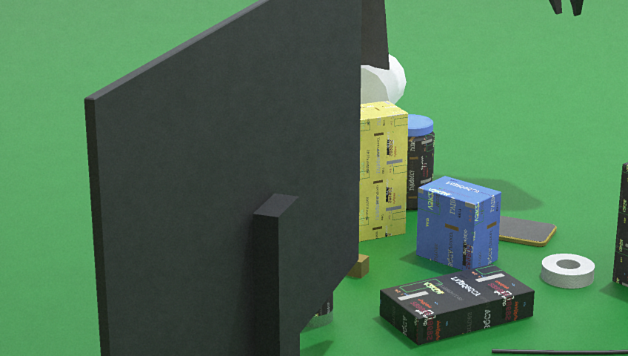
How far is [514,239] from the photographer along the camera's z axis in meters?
1.833

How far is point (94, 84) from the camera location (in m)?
2.582

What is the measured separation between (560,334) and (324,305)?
0.941 feet

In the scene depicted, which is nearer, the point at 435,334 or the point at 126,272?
the point at 126,272

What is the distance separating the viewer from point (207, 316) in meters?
1.124

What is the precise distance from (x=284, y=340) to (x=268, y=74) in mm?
255

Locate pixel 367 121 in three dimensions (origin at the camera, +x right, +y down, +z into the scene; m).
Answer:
(0.073, -0.077, 1.782)

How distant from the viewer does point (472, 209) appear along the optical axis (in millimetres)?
1709

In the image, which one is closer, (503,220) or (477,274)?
(477,274)

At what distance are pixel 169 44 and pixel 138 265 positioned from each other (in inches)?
75.90

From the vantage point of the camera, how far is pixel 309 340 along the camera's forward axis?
156.2 cm

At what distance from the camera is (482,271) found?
1.659 m

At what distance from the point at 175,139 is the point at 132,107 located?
83 mm

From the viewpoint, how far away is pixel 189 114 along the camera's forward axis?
3.410 feet

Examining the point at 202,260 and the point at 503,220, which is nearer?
the point at 202,260

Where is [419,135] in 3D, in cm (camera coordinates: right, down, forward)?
(15.5, -6.2, 190.9)

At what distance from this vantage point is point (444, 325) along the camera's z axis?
61.32 inches
